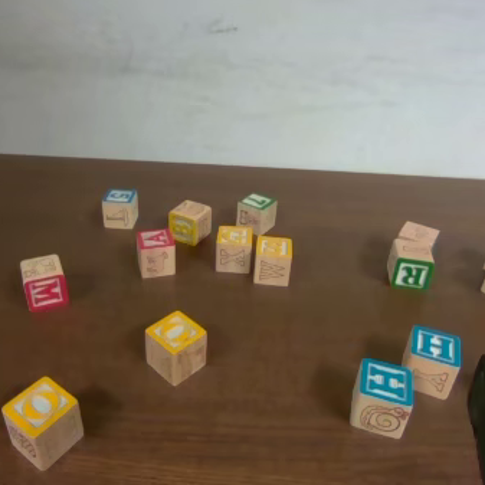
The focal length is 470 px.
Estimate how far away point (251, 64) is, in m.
0.560
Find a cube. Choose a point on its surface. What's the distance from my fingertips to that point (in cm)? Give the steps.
Where the fingertips would meet: pixel (205, 392), depth ≈ 9.5 cm
Cube: pixel (42, 415), depth ≈ 25.0 cm
Forward = object depth - fingertip depth = 25.0 - 9.5 = 15.5 cm
Right of the fingertips ≈ -8.9 cm
Down from the fingertips ≈ 6.8 cm
Total distance = √(forward² + right² + down²) = √(15.5² + (-8.9)² + 6.8²) = 19.1 cm
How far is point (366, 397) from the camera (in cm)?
26.9
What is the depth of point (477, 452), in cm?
8.4
